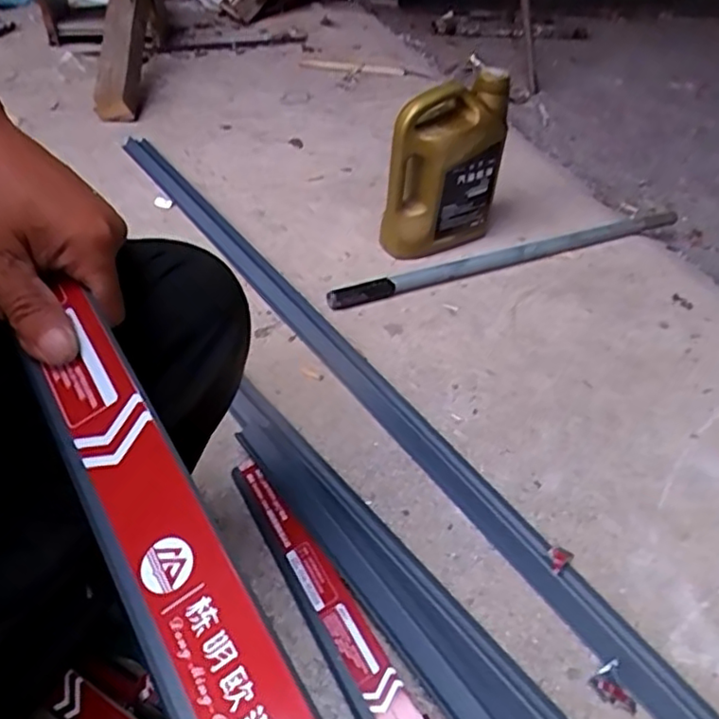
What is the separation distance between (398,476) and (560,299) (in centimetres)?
41.6

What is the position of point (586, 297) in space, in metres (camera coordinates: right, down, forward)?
(0.347, -0.095, 0.980)

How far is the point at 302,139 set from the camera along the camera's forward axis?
4.163 feet

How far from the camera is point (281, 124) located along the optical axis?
4.352 feet

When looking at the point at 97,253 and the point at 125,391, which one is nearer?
the point at 125,391

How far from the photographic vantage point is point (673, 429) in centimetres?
80.7

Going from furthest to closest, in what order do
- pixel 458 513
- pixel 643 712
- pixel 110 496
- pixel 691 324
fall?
pixel 691 324 > pixel 458 513 > pixel 643 712 > pixel 110 496

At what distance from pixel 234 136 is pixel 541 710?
3.628 ft

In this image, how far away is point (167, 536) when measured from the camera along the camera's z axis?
0.27 meters

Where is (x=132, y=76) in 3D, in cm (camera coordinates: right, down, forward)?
(-46.1, -57.7, 130.3)

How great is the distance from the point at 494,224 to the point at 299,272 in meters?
0.39

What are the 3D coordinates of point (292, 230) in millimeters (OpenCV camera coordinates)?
(-112, -217, 1076)

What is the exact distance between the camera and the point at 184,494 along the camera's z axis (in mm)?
277

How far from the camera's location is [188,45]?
61.37 inches

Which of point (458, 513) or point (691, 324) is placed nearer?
point (458, 513)

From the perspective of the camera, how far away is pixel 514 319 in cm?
95.4

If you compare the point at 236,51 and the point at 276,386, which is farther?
the point at 236,51

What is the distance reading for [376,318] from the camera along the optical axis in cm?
93.6

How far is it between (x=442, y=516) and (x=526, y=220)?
64.0 centimetres

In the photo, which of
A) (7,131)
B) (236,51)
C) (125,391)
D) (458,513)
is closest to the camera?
(125,391)

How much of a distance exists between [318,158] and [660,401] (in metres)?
0.74

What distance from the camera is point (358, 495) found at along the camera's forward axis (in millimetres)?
726

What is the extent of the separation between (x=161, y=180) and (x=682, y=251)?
0.94 metres
